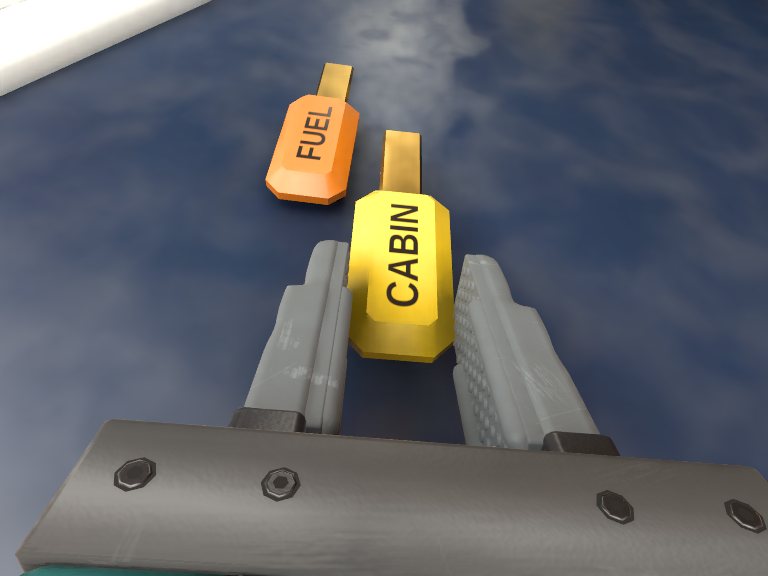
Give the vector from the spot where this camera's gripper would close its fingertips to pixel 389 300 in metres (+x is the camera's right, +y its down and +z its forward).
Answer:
(-0.004, 0.005, -0.008)

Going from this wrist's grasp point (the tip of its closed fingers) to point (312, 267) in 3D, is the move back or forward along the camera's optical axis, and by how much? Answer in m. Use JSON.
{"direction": "back", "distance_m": 0.025}

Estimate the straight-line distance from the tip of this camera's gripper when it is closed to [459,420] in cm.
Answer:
5.4

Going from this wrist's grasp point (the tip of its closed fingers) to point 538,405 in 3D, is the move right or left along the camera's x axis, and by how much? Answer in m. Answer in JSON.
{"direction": "right", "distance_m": 0.024}

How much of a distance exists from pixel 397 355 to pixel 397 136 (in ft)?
0.378

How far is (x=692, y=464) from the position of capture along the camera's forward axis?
69 mm

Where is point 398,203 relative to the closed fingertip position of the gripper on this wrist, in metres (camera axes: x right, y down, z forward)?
(-0.001, -0.030, 0.017)

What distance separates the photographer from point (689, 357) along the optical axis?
0.623 feet

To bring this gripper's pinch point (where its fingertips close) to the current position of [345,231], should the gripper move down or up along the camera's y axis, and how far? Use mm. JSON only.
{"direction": "up", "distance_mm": 25}

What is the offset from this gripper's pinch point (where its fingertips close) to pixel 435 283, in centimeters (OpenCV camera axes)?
(1.1, -0.1, -0.2)

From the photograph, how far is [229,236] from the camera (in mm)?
203

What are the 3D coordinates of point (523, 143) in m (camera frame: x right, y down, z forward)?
(0.077, -0.080, 0.258)

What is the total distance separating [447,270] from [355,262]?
3.2 cm

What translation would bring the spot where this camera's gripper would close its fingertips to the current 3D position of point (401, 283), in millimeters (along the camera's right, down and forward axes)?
(0, -1, -3)

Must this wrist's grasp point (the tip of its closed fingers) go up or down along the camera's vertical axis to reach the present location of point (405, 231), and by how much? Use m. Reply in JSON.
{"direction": "up", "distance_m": 0.019}

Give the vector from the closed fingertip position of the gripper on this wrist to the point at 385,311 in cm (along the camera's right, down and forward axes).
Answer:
(-0.5, 0.8, -1.0)

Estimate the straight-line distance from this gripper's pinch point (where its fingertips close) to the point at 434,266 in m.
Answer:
0.013

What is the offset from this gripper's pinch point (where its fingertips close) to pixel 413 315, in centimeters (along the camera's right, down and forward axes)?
(0.3, 0.9, -0.9)

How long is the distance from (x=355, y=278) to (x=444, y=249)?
0.034 meters

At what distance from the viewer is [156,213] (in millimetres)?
206
